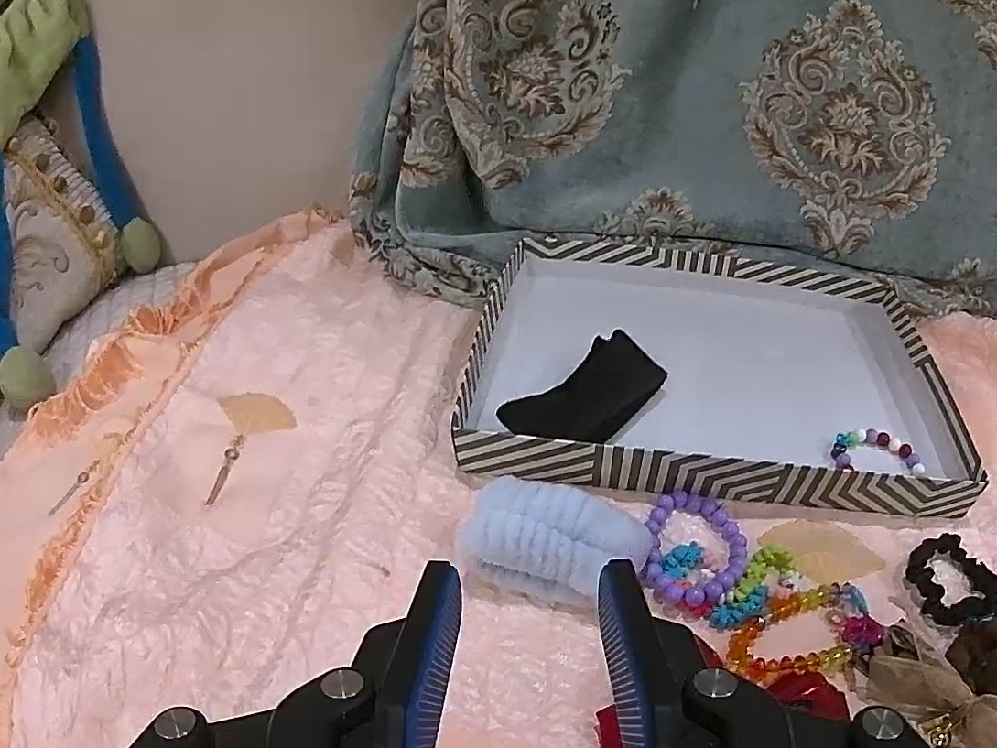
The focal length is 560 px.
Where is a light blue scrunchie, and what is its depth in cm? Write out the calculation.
Pixel: (538, 538)
Opposite edges: (539, 596), (572, 487)
Size in the image = √((572 − 539)² + (596 − 487)²) = 114 px
True size ≈ 5.4 cm
Distance = focal length × true size / size in the image = 560 × 5.4 / 114 = 26.5 cm
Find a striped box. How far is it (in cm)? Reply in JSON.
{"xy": [624, 468], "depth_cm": 29.5}
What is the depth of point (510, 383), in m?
0.378
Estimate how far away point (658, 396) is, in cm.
36.5
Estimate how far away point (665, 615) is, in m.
0.255
